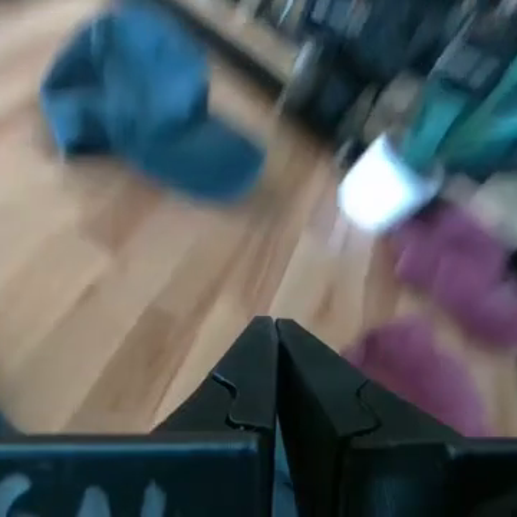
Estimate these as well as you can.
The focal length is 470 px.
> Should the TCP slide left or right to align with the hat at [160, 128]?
Left.
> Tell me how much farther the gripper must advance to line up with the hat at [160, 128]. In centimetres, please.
33.2 centimetres.
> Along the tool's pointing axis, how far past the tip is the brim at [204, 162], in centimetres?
34.7 centimetres.
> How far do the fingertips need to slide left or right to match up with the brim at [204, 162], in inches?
1.7 inches to the left.
